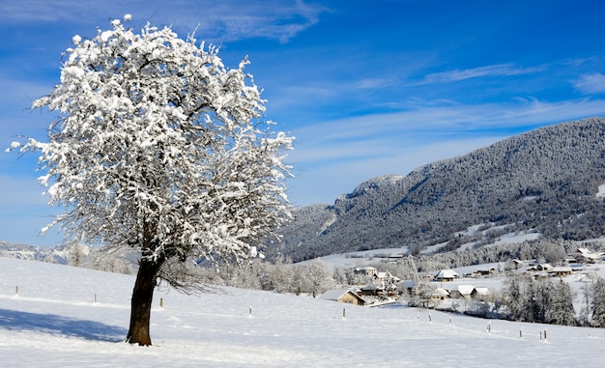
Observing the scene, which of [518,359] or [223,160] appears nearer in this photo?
[223,160]

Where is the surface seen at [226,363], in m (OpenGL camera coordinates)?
(-2.59, -6.13, -17.11)

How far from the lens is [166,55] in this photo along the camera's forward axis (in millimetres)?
18703

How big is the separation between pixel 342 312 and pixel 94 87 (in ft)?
153

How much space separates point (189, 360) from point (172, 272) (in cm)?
506

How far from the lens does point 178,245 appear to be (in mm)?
18516

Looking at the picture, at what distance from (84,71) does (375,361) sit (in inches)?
626

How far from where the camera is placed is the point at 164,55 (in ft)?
61.1

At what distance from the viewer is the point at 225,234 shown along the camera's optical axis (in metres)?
17.1

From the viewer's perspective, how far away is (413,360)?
22188 mm

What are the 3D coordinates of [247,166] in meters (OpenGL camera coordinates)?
(-2.07, 0.66, -19.03)

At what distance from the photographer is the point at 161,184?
18.4 m

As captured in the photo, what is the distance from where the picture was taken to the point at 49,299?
4256cm

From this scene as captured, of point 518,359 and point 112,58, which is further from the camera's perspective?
point 518,359

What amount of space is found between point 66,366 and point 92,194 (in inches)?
236

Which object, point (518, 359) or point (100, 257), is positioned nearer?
point (100, 257)

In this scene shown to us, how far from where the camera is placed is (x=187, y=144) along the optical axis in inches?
772

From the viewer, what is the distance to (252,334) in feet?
110

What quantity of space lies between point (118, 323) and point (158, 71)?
19398 millimetres

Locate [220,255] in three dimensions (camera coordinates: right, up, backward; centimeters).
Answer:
(-295, -258, -1811)

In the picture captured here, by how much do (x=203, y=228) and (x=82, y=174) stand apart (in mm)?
4333
